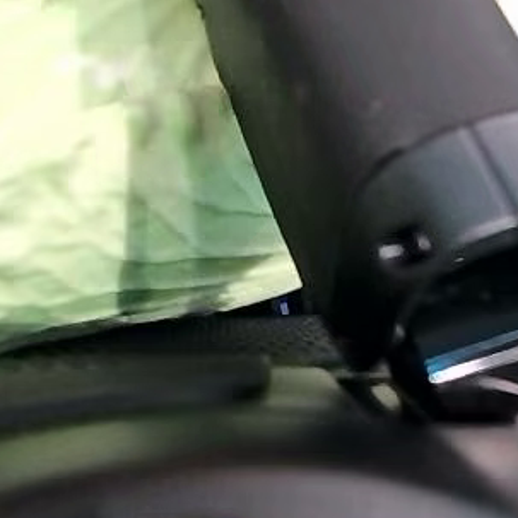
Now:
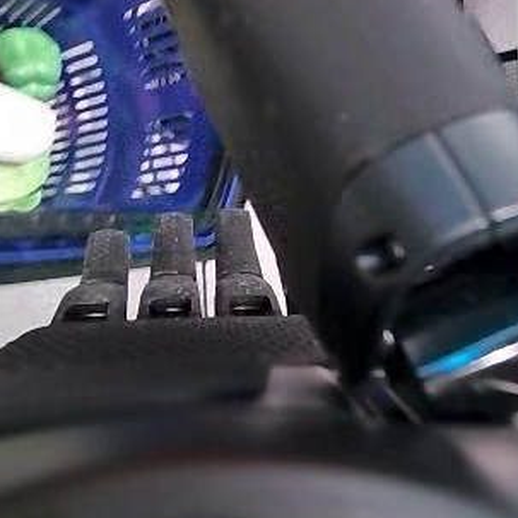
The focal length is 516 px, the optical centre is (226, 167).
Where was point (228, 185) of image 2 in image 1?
hidden
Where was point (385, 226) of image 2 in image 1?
on the gripper
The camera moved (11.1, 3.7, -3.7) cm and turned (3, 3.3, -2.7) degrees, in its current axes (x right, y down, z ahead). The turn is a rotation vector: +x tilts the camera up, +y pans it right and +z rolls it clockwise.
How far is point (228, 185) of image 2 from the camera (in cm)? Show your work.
In image 1: hidden, so can't triangulate
Depth ≈ 44.9 cm
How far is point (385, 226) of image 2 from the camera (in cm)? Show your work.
In image 1: it moves with the camera, so can't triangulate
Depth ≈ 5.7 cm
